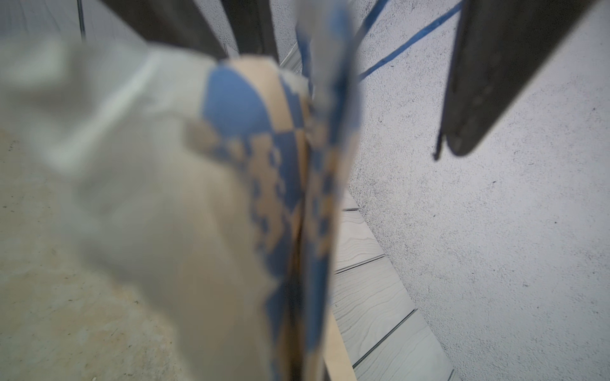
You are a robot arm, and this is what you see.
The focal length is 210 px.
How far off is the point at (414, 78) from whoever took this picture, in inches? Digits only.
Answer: 18.3
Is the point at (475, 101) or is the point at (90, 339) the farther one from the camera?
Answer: point at (90, 339)
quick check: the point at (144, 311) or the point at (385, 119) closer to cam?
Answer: point at (144, 311)
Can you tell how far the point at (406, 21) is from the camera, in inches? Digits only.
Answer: 18.3
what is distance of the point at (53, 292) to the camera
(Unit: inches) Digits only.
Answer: 9.6
